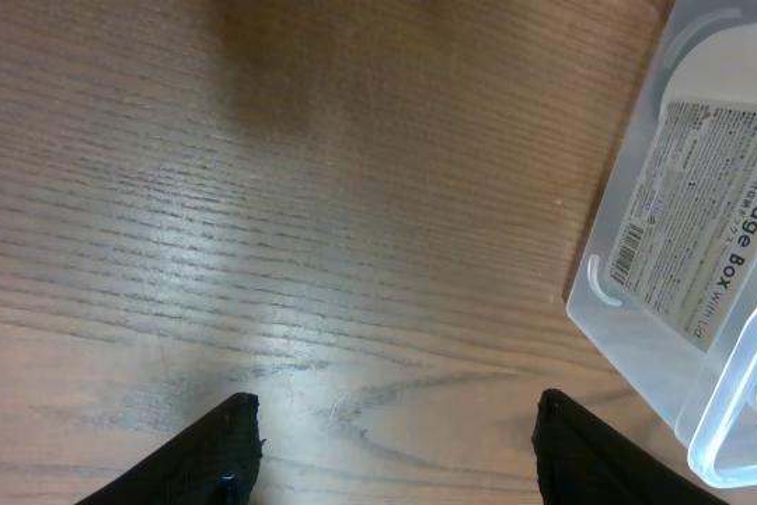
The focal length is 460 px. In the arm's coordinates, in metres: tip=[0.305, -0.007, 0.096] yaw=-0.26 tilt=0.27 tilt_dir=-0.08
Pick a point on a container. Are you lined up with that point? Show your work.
Container: at (700, 302)
Going straight down, the gripper lands at: (323, 236)
Offset right in the image ~ 0.108 m
Offset up in the image ~ 0.000 m
Image right, in the arm's axes = (cos(yaw), sin(yaw)) = (cos(-0.26), sin(-0.26)) = (0.966, -0.257)
Image up, in the arm's axes = (-sin(yaw), cos(yaw)) = (0.257, 0.966)
Move = offset right * image right + offset up * image up = 0.108 * (0.966, -0.257) + 0.000 * (0.257, 0.966) = (0.104, -0.028) m
New position = tip + move = (0.305, -0.007) + (0.104, -0.028) = (0.409, -0.035) m
Length of the move = sqrt(0.104**2 + (-0.028)**2) = 0.108 m
Lined up (within 0.02 m)? 0.108 >= 0.02, so no
